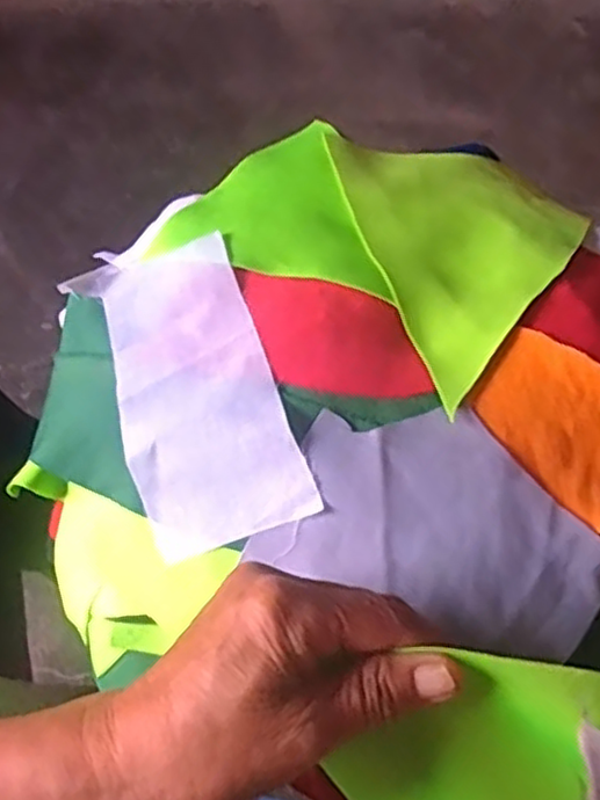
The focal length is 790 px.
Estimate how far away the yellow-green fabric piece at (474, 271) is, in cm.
41.6
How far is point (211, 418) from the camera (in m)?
0.39
